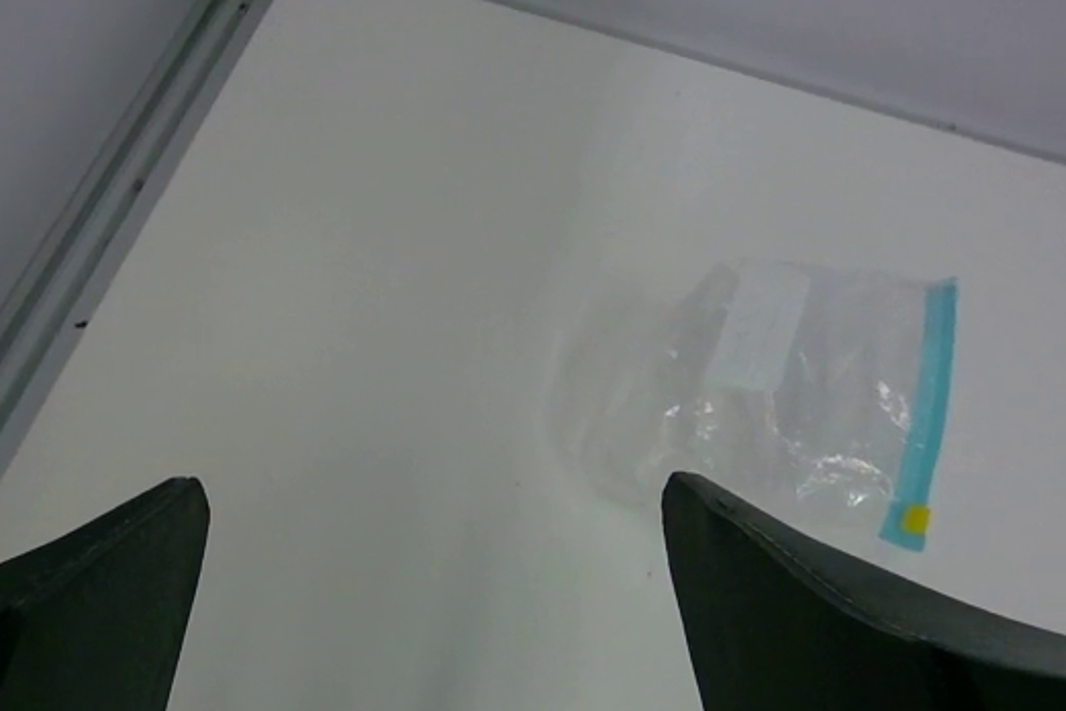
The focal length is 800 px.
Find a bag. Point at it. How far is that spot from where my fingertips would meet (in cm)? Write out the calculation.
Where the fingertips would meet: at (432, 496), depth: about 14.9 cm
Bag: at (791, 383), depth: about 50.2 cm
Ahead = object depth - fingertip depth = 50.2 - 14.9 = 35.3 cm
Right of the fingertips: about 22.9 cm
Down from the fingertips: about -2.6 cm
Distance = sqrt(ahead^2 + right^2 + down^2) = sqrt(35.3^2 + 22.9^2 + (-2.6)^2) = 42.2 cm
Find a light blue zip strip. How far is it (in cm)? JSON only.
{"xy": [922, 448], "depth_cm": 48.3}
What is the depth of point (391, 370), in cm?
47.8
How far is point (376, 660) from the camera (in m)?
0.40
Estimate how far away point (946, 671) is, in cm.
6.7
